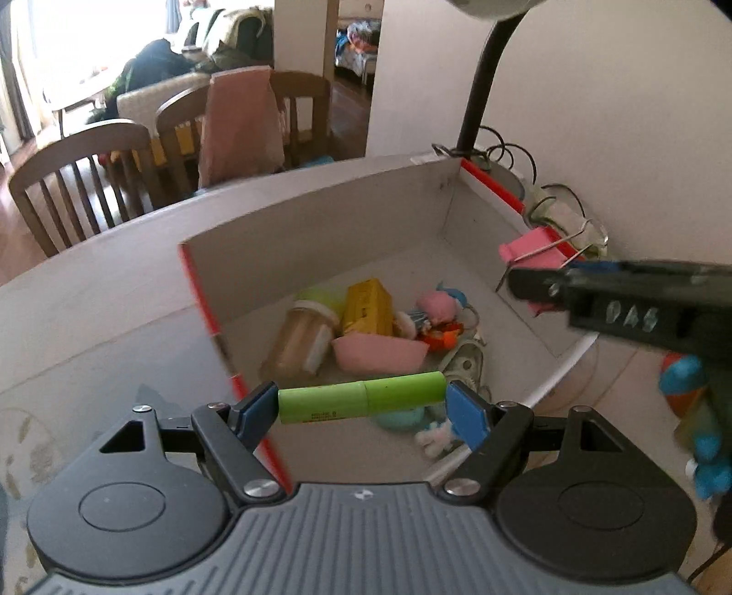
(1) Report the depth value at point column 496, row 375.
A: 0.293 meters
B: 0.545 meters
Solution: A: 0.293 meters
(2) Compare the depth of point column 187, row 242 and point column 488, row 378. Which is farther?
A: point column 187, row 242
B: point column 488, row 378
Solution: B: point column 488, row 378
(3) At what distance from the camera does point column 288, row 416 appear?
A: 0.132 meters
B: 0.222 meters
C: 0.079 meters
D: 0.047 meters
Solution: A: 0.132 meters
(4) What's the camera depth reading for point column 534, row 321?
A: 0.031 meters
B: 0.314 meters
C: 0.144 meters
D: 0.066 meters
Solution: B: 0.314 meters
